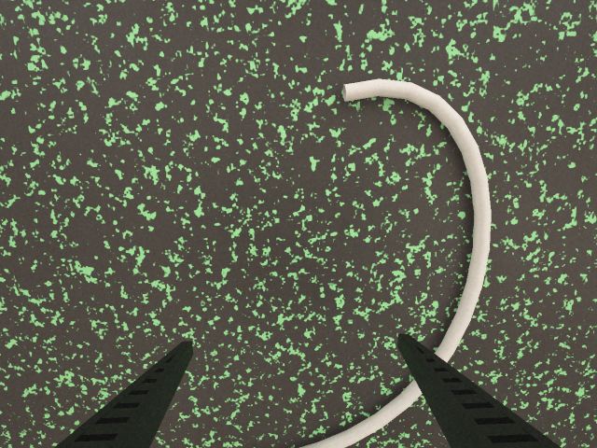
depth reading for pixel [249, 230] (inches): 5.4
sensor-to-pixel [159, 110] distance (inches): 4.9
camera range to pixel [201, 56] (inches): 4.8
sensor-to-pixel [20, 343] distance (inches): 5.7
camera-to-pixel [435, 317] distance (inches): 5.8
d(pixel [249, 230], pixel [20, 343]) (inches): 5.4
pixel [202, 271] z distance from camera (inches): 5.5
